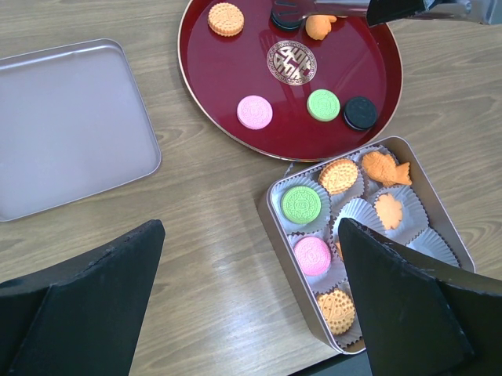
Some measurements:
Input: Were the photo printed and hung upside down on a wall, which of the orange cookie seen at (x=225, y=21) or the pink cookie seen at (x=312, y=254) would be seen nearer the floor?
Output: the orange cookie
Input: Suppose wrapping paper unrolled sideways across the frame reached the orange cookie seen at (x=225, y=21) first and the pink cookie seen at (x=312, y=254) second. Which edge, right or left, did it start at?
Output: left
Input: If a cursor moved straight across the picture from left to right, would it pass the orange cookie seen at (x=225, y=21) before the pink cookie seen at (x=312, y=254)?
Output: yes
